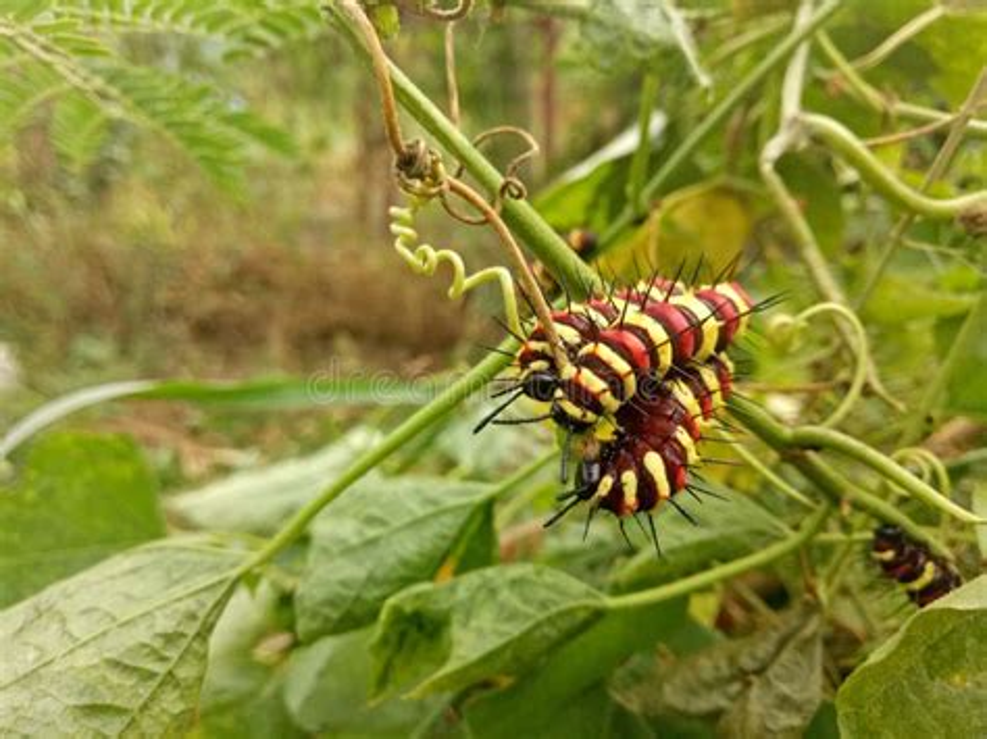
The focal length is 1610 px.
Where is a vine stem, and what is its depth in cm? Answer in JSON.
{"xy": [723, 569], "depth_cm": 19.8}
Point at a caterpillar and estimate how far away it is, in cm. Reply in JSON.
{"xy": [627, 346], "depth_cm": 16.3}
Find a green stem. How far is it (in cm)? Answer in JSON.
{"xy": [382, 454], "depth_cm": 18.8}
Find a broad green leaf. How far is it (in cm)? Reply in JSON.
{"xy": [477, 627], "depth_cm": 19.4}
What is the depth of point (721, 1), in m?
0.27
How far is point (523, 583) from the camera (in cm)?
19.8
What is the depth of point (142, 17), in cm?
20.3
